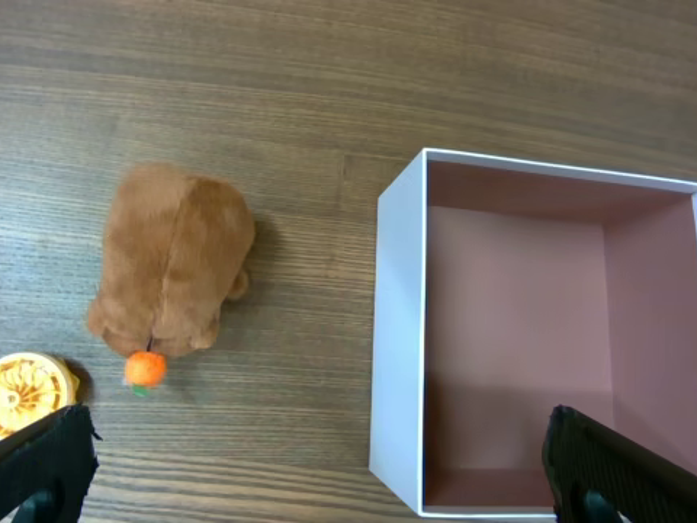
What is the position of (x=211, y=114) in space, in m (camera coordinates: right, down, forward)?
(-0.099, -0.106, 0.335)

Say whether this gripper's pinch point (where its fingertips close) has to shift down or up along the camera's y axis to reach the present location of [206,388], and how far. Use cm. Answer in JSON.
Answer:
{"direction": "down", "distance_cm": 4.8}

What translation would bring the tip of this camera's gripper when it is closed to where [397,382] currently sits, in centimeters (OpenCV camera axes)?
(3.3, 3.4, 17.1)

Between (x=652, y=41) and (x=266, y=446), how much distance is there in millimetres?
474

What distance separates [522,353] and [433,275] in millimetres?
87

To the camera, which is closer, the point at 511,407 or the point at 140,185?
the point at 140,185

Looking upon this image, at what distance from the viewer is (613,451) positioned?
0.250 feet

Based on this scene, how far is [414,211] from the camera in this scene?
0.261 metres

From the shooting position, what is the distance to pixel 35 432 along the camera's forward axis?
0.247 ft

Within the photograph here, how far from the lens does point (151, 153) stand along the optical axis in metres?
0.321

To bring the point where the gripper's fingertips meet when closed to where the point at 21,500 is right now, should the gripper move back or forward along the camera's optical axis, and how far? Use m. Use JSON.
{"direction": "back", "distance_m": 0.024}

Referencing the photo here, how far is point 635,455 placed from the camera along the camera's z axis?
0.073 m

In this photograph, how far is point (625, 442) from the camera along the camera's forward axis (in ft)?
0.253

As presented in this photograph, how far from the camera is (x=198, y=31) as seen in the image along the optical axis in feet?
1.133

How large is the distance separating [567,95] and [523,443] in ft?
0.928

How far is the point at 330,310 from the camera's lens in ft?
1.074

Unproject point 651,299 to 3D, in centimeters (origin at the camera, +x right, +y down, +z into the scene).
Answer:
(20.8, 2.6, 33.3)

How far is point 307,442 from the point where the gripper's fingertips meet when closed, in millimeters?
231

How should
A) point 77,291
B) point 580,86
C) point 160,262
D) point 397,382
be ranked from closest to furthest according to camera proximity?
1. point 160,262
2. point 397,382
3. point 77,291
4. point 580,86

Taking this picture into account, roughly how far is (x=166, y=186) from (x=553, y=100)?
324mm

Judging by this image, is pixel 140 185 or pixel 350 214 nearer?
pixel 140 185

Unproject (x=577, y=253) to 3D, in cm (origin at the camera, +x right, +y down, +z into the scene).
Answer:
(17.8, -0.6, 37.7)

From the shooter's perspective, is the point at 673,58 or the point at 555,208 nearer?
the point at 555,208

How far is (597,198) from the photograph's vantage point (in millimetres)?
326

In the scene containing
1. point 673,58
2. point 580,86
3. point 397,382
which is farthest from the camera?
point 673,58

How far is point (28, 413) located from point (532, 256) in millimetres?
351

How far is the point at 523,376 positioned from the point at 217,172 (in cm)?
26.5
